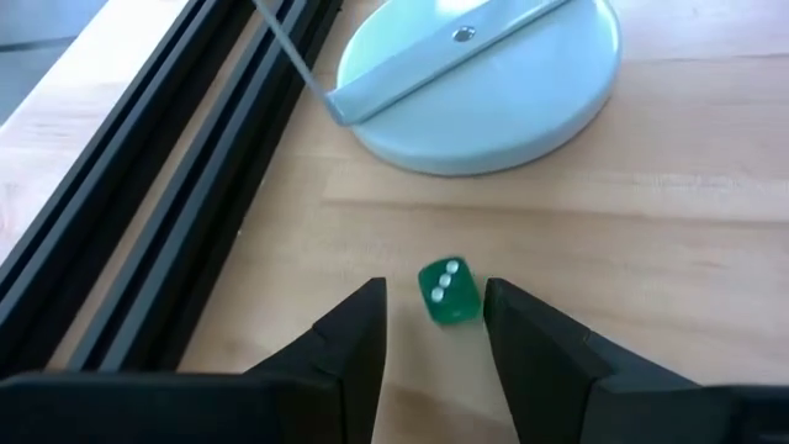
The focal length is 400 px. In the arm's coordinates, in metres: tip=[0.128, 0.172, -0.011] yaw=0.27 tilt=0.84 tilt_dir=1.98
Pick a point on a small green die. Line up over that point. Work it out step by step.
Small green die: at (449, 292)
Spot straight below the gripper: (435, 297)
Gap right in the picture ≈ 0.004 m
Gap up in the picture ≈ 0.001 m
Picture right, in the arm's axes = (cos(yaw), sin(yaw)) = (cos(0.27), sin(0.27)) = (0.964, 0.267)
Picture up, in the arm's axes = (-sin(yaw), cos(yaw)) = (-0.267, 0.964)
Move = gap right × picture right + gap up × picture up = 0.004 × (0.964, 0.267) + 0.001 × (-0.267, 0.964) = (0.004, 0.002) m
Target = tip + move = (0.128, 0.172) + (0.004, 0.002) = (0.132, 0.174) m
Distance to move = √(0.004² + 0.002²) = 0.004 m
Lined up to begin with (within 0.02 m)? 0.004 < 0.02, so yes
